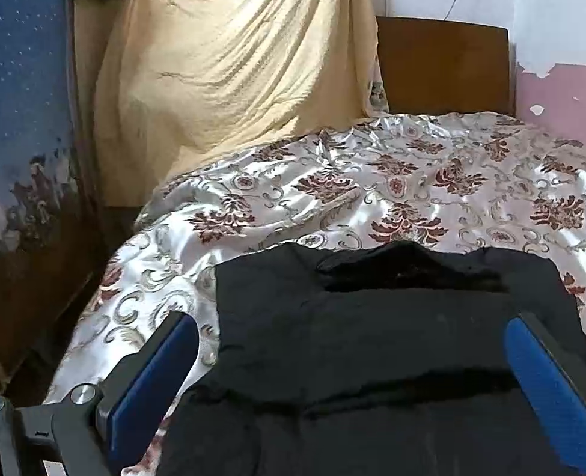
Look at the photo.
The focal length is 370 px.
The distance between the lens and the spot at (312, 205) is 2.6 ft.
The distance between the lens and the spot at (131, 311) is 1.6 ft.
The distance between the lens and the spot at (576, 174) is 2.7 ft.
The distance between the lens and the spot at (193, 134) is 4.0 ft.
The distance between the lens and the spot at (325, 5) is 4.3 ft.
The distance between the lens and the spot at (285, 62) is 4.2 ft.
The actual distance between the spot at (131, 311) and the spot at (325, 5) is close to 4.5 ft.
